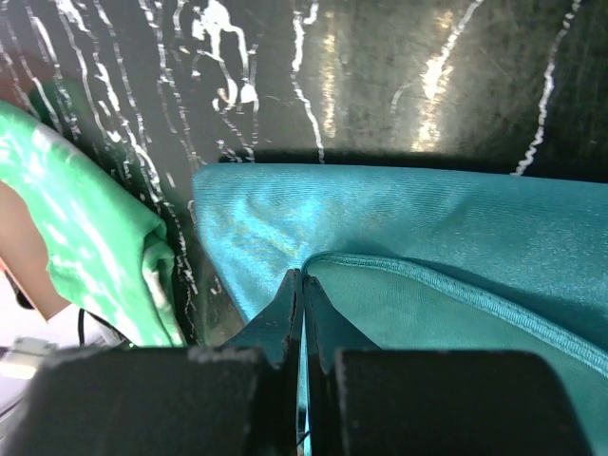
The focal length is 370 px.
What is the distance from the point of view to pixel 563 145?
0.303 ft

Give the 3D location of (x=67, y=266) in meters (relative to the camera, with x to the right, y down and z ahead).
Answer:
(-0.286, 0.041, 0.439)

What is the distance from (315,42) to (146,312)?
30.1 centimetres

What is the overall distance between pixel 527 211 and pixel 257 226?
105 mm

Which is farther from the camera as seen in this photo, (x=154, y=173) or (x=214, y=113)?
(x=154, y=173)

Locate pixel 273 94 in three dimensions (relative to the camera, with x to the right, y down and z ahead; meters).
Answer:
(-0.014, -0.054, 0.145)

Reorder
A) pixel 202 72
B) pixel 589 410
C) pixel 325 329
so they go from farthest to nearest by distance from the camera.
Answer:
pixel 202 72 > pixel 589 410 > pixel 325 329

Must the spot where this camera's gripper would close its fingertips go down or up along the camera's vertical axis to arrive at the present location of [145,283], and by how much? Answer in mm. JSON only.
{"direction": "down", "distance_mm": 21}

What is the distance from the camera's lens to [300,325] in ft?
0.31

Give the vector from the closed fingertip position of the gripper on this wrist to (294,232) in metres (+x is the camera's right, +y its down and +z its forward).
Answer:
(-0.004, -0.019, 0.006)

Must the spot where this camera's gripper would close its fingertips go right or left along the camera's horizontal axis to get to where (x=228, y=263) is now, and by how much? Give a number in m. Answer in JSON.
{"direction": "left", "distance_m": 0.039}

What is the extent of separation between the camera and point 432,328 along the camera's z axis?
5.27 inches

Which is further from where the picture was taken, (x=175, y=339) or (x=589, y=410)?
(x=175, y=339)

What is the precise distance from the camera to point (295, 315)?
0.10 metres

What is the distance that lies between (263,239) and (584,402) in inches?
5.02

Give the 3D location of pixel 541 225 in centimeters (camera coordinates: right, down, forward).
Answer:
(6.2, -0.2, 9.8)

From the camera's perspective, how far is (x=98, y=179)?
0.927ft

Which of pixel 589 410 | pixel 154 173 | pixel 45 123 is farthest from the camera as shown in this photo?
pixel 45 123

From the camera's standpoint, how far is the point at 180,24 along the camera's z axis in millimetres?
159

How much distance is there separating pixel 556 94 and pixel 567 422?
0.08 m

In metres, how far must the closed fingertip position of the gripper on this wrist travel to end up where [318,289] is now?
0.03

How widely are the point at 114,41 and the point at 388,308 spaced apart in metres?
0.20

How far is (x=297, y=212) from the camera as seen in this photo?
5.82 inches

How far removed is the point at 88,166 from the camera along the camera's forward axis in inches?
11.37

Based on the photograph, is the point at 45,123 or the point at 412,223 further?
the point at 45,123

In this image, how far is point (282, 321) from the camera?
0.09 meters

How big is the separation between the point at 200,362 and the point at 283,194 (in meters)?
0.12
